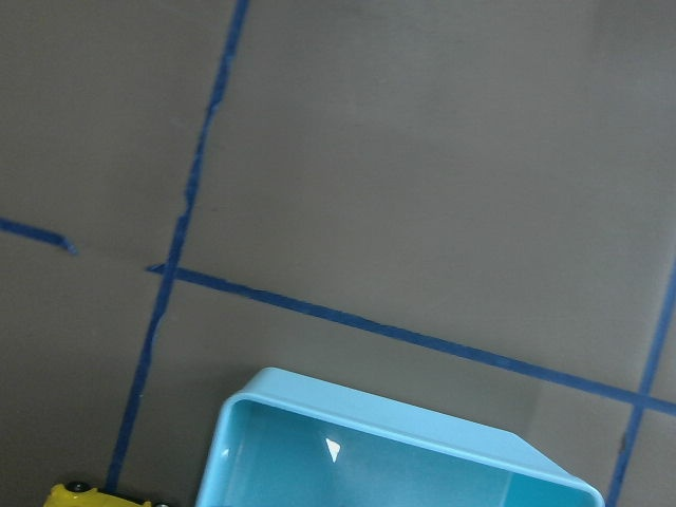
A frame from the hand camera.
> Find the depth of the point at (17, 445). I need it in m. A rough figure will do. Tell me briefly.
The z-distance from the camera to the point at (17, 445) is 0.40 meters.
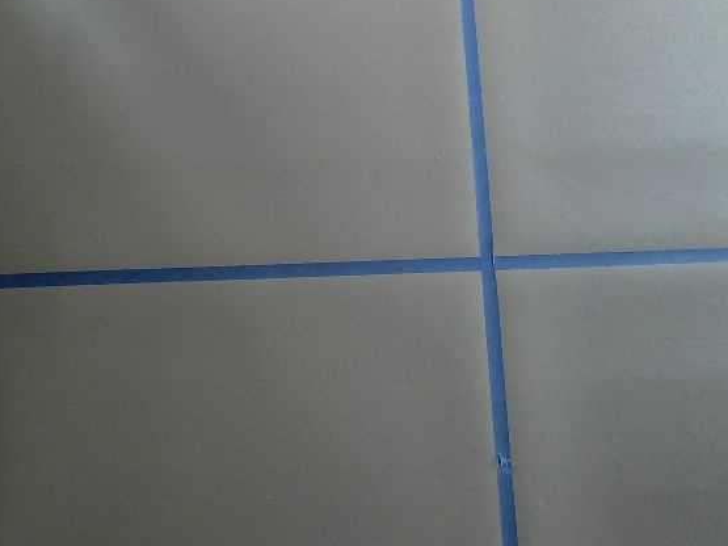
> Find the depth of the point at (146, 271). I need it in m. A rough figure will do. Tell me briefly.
The z-distance from the camera to the point at (146, 271) is 0.42 meters.
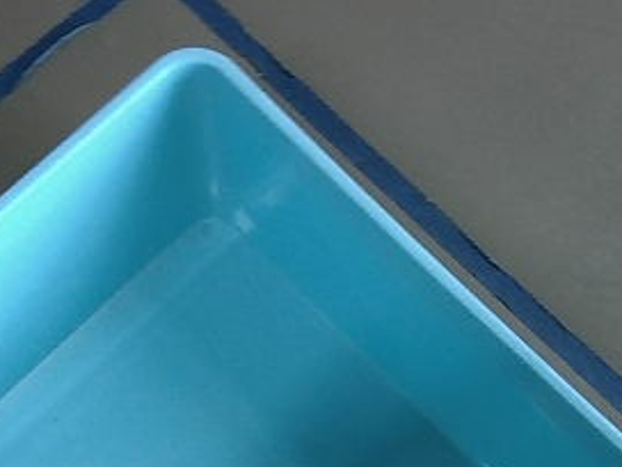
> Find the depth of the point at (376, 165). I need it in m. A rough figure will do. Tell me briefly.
The z-distance from the camera to the point at (376, 165) is 0.40 meters.
